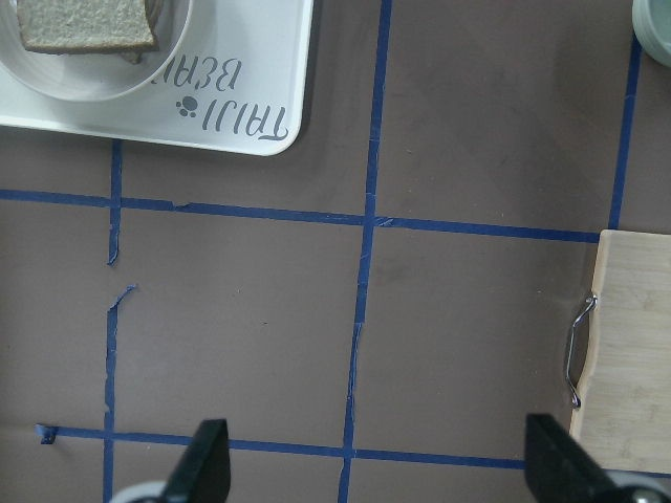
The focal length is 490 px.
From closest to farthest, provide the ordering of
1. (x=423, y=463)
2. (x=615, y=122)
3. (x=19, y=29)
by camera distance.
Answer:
(x=19, y=29) < (x=615, y=122) < (x=423, y=463)

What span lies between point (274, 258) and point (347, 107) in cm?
16.0

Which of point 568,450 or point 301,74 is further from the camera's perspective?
point 301,74

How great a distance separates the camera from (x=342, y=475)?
0.503m

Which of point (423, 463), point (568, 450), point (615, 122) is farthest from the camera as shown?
point (423, 463)

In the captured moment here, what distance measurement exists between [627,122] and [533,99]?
93 mm

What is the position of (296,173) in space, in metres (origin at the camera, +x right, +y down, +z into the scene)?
(-0.040, -0.075, 0.466)

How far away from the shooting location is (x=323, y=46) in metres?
0.453

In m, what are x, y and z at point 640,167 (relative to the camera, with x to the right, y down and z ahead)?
(0.289, -0.081, 0.464)

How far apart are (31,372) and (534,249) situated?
1.685 ft

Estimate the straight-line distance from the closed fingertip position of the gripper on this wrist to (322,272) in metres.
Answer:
0.321

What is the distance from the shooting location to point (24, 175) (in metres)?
0.465

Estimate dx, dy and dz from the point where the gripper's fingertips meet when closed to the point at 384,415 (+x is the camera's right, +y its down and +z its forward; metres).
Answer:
(0.035, 0.109, 0.335)

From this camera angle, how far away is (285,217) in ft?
1.546

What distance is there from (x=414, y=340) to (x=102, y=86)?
38.5cm

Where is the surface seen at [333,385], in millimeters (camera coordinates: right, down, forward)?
(-4, 135, 491)

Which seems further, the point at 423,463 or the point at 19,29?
the point at 423,463

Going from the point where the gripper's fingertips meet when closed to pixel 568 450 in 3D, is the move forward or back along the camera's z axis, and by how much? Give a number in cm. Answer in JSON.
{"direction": "back", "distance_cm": 3.8}

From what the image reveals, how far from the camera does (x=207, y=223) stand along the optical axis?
0.471 m

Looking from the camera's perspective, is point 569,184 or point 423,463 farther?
point 423,463

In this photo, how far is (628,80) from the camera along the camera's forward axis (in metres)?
0.455

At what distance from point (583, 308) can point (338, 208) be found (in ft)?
0.851

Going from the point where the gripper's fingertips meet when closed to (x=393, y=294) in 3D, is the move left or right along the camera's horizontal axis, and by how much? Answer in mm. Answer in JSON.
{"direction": "right", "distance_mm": 43}

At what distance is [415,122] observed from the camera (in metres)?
0.461

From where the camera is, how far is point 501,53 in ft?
1.486

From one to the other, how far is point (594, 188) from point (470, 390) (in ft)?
0.761

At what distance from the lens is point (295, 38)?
0.450 meters
